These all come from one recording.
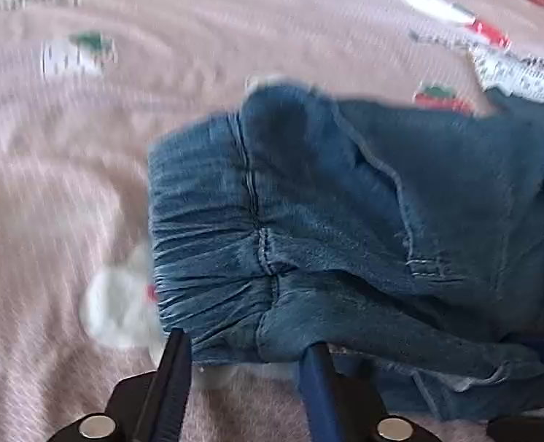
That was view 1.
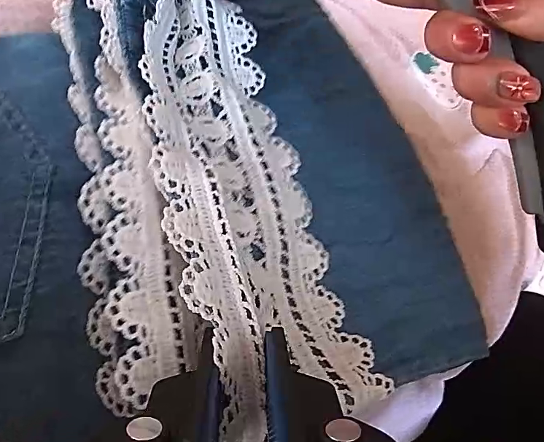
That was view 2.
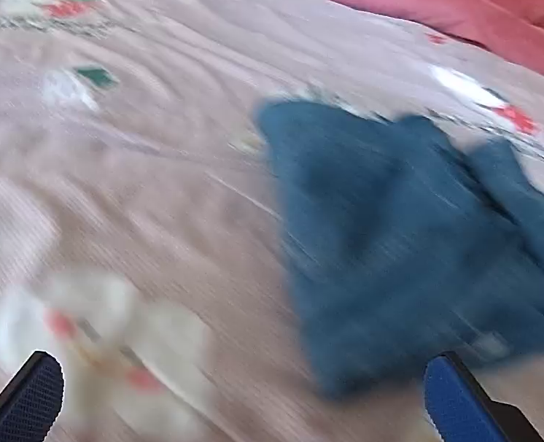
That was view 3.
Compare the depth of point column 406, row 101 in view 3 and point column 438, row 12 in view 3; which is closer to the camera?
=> point column 406, row 101 in view 3
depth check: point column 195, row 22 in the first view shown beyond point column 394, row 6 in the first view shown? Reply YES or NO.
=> NO
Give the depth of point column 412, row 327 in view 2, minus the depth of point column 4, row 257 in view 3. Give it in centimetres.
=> -2.5 cm
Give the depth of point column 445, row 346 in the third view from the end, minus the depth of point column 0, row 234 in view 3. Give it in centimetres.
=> -4.4 cm
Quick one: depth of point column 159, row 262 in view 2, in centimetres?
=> roughly 12.9 cm
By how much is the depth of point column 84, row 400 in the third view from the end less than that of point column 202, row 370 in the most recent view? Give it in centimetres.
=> 2.7 cm
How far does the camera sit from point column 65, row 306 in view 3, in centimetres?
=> roughly 18.0 cm
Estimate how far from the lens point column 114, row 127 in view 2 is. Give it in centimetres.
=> roughly 14.3 cm
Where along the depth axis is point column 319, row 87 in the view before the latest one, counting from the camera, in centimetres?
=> roughly 21.2 cm
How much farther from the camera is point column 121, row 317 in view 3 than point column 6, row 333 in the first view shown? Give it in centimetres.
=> 2.9 cm
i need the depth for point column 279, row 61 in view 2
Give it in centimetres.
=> roughly 20.7 cm
